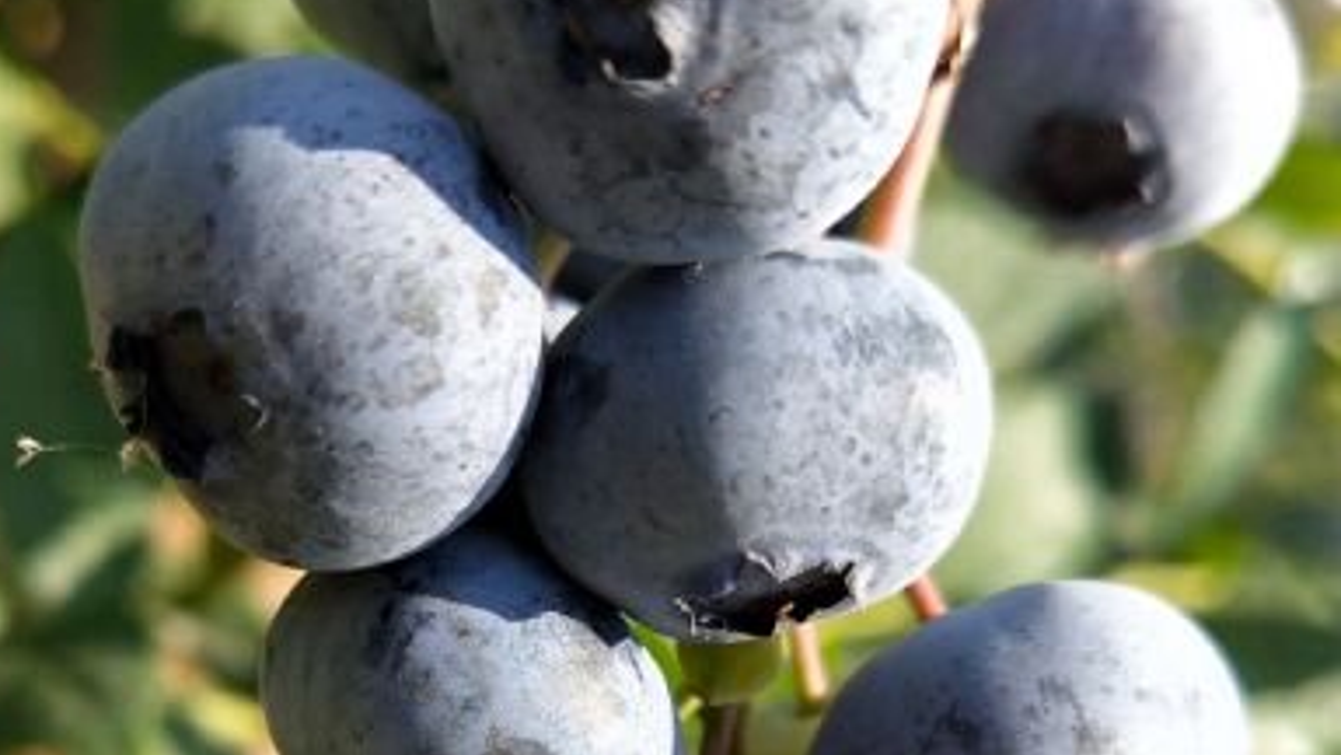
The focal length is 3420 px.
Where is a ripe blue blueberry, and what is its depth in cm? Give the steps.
Position in the image: (312, 309)
Opposite edges: (204, 78), (424, 543)
Size in pixels = sqrt((424 - 204)^2 + (543 - 78)^2) = 514 px
True size: about 1.5 cm
Depth = focal length * true size / size in pixels = 3420 * 1.5 / 514 = 10.0 cm
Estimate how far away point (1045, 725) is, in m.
0.106
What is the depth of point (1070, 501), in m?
0.165
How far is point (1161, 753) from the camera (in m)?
0.107
